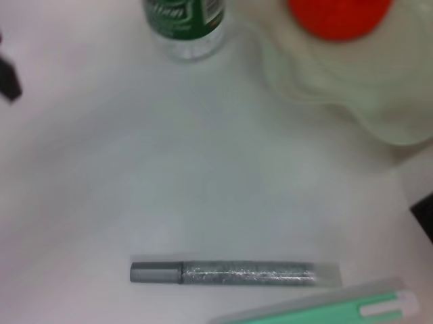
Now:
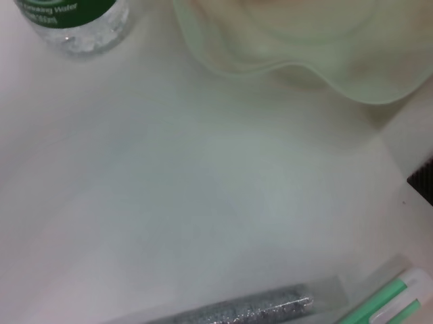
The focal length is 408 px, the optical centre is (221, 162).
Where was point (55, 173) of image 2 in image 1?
[146, 143]
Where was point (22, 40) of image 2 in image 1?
[139, 39]
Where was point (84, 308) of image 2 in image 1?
[150, 242]
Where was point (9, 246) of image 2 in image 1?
[105, 188]
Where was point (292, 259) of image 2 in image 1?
[307, 244]
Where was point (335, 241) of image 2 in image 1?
[342, 239]
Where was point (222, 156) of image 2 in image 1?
[270, 157]
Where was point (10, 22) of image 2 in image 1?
[132, 23]
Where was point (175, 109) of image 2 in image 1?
[242, 114]
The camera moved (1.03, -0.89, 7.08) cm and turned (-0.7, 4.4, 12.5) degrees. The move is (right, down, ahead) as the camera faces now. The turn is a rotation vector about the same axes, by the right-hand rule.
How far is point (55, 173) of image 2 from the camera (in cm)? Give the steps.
Same point in image 1: (146, 143)
Lens distortion: small
With the camera's turn undone = (146, 143) rotated by (0.7, -4.4, -12.5) degrees = (110, 158)
Parallax in x = 110 - 55 = 55 px
Pixels from centre = 110 - 221 = -111 px
Depth = (focal length * move right - pixels from centre * move ahead) / parallax = (408 * 1.03 - (-111) * 7.08) / 55 = (420.24 - (-785.88)) / 55 = 1206.12 / 55 = 21.9 cm
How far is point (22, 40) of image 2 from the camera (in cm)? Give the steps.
Same point in image 1: (139, 39)
Lens distortion: small
With the camera's turn undone = (139, 39) rotated by (0.7, -4.4, -12.5) degrees = (80, 56)
Parallax in x = 80 - 22 = 58 px
Pixels from centre = 80 - 221 = -141 px
Depth = (focal length * move right - pixels from centre * move ahead) / parallax = (408 * 1.03 - (-141) * 7.08) / 58 = (420.24 - (-998.28)) / 58 = 1418.52 / 58 = 24.5 cm
